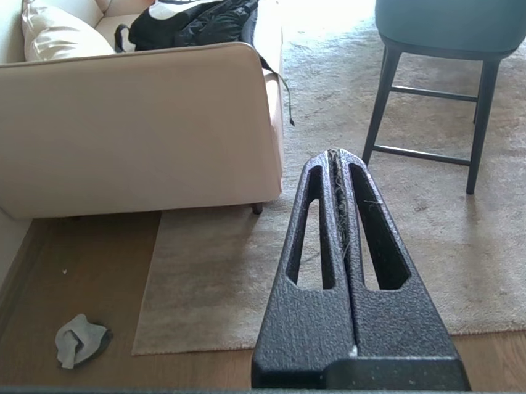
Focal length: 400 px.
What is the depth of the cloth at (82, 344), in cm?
107.3
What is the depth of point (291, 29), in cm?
207.7
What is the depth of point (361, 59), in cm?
187.4
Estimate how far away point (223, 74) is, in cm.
85.0
